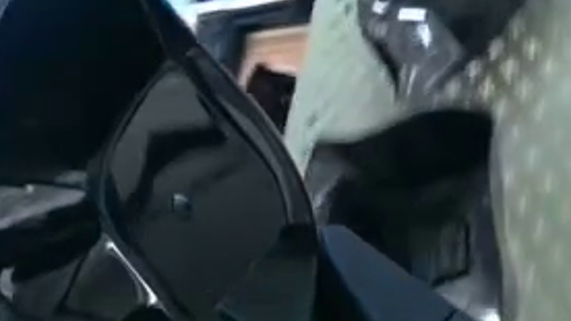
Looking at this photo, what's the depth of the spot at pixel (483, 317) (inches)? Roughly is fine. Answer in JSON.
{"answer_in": 9}
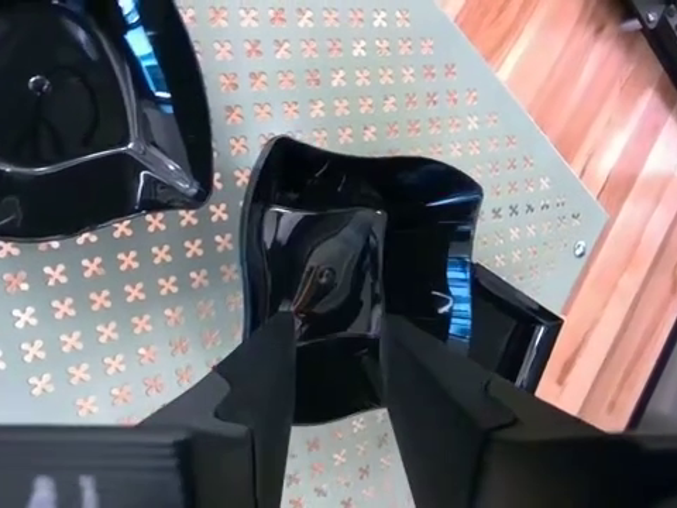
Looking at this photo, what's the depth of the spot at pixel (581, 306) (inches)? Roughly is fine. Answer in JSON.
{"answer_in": 20}
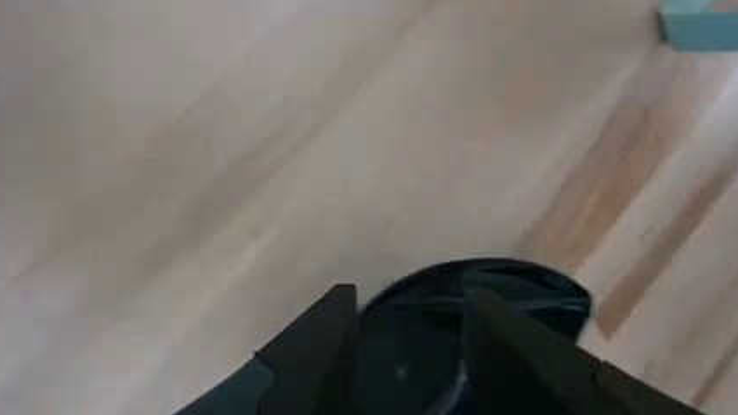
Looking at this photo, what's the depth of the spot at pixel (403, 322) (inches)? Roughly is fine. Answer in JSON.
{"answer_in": 6}
